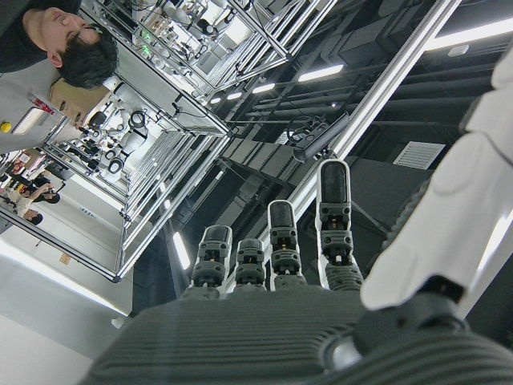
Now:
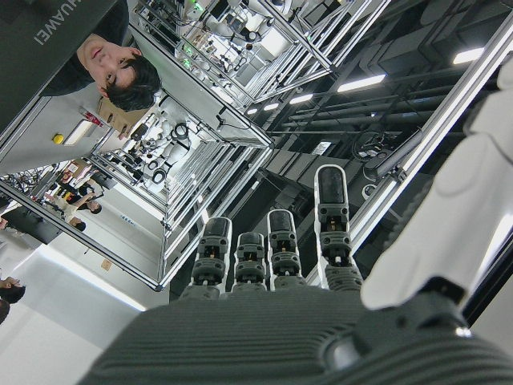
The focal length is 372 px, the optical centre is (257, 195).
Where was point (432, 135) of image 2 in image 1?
[361, 120]
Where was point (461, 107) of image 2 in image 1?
[388, 93]
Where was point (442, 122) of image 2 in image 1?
[370, 107]
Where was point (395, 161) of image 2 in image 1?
[323, 143]
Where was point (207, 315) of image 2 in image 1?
on the gripper
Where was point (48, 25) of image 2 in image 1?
out of view
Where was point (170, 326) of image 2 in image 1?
on the gripper
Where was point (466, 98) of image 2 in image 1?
[393, 84]
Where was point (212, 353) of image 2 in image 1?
on the gripper
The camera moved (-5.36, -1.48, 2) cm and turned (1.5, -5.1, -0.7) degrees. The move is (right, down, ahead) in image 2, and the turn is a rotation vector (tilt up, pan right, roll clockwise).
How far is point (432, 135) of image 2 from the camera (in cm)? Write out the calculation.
In image 1: (361, 120)
Lens distortion: small
Corrected for the turn = (361, 120) rotated by (-1.5, 5.1, 0.7) degrees = (398, 130)
Parallax in x = 398 - 432 = -34 px
Pixels from centre = 398 - 257 = 141 px
Depth = (focal length * move right - pixels from centre * move ahead) / parallax = (372 * (-5.36) - 141 * 2) / (-34) = (-1993.92 - 282) / (-34) = -2275.92 / (-34) = 66.9 cm
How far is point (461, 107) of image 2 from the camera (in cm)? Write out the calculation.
In image 1: (388, 93)
Lens distortion: small
Corrected for the turn = (388, 93) rotated by (-1.5, 5.1, 0.7) degrees = (427, 102)
Parallax in x = 427 - 461 = -34 px
Pixels from centre = 427 - 257 = 170 px
Depth = (focal length * move right - pixels from centre * move ahead) / parallax = (372 * (-5.36) - 170 * 2) / (-34) = (-1993.92 - 340) / (-34) = -2333.92 / (-34) = 68.6 cm
